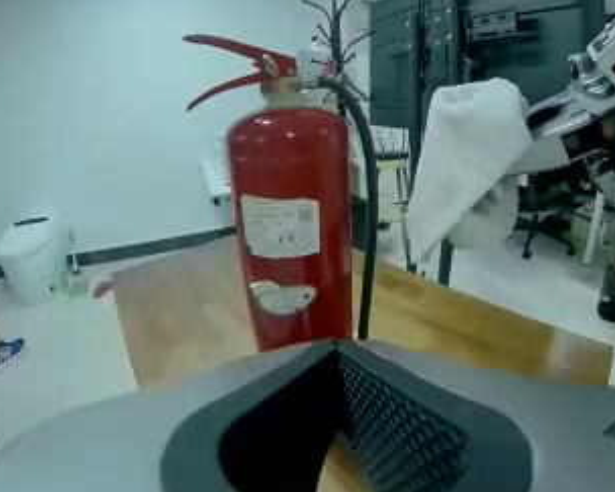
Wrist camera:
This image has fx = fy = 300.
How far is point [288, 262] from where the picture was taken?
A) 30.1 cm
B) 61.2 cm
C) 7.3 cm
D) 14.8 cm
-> A) 30.1 cm
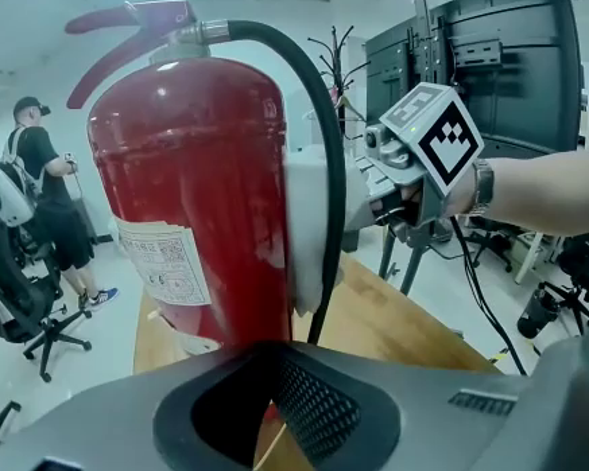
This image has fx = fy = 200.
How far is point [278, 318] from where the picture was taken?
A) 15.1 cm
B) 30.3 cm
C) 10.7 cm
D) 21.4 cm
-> A) 15.1 cm
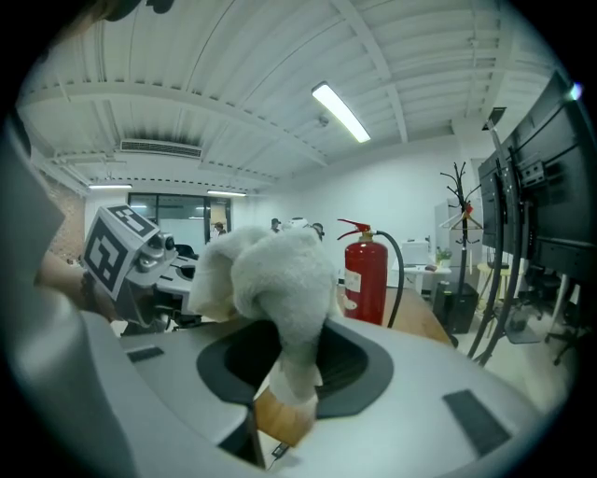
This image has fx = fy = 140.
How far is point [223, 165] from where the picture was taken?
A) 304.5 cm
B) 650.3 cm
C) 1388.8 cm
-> A) 304.5 cm
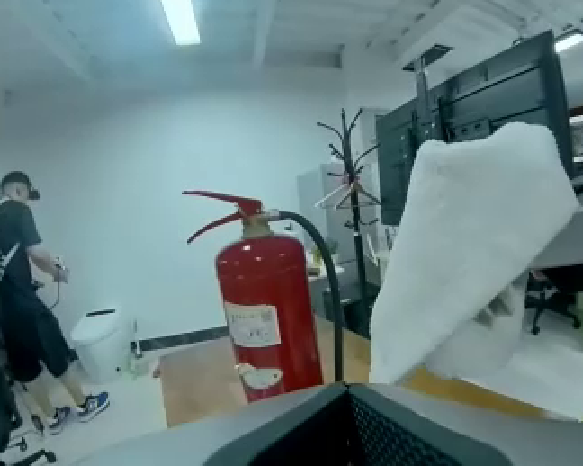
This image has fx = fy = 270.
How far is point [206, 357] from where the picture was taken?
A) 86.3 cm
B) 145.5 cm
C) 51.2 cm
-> A) 86.3 cm
